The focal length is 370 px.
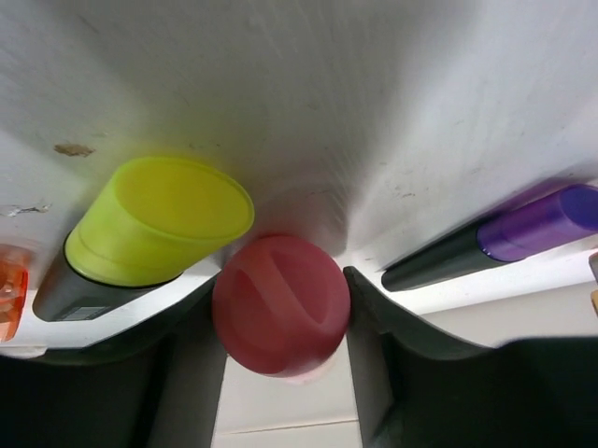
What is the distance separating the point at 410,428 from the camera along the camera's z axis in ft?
0.203

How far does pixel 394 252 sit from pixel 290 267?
6.9 cm

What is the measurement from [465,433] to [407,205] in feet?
0.241

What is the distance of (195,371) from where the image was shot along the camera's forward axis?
93mm

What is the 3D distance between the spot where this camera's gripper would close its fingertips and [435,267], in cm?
6.3

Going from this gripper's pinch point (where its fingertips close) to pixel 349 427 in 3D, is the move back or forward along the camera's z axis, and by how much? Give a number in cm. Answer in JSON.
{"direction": "forward", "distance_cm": 41.5}

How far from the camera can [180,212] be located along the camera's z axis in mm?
62

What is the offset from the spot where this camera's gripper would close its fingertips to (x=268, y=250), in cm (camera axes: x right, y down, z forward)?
(-0.4, -1.2, -4.0)

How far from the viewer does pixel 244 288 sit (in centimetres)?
10.6

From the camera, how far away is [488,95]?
0.210ft

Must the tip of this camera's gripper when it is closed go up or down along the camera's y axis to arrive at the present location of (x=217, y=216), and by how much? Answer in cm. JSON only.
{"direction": "up", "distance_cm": 2.1}

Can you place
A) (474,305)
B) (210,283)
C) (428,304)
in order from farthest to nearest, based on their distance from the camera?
(474,305) → (428,304) → (210,283)

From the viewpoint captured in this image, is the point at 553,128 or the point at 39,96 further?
the point at 553,128

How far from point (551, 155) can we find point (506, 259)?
50 millimetres

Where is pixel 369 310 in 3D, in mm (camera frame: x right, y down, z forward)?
(18, 22, 95)

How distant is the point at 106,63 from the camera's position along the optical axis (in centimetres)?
4.5

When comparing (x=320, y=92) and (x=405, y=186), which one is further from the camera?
(x=405, y=186)

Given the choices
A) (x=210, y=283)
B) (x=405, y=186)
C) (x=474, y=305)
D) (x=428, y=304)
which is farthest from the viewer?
(x=474, y=305)

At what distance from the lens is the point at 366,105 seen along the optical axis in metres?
0.061

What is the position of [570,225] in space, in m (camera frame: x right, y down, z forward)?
(0.079, 0.000, 0.107)

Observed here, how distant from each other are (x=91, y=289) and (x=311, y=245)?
62 millimetres

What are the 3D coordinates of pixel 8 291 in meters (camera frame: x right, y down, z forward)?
(-0.077, 0.017, 0.097)

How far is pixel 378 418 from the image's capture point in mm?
76

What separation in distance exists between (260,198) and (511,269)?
9.60 inches

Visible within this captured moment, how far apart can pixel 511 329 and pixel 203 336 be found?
555mm

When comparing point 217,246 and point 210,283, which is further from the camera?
point 210,283

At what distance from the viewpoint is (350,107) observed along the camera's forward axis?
2.41 inches
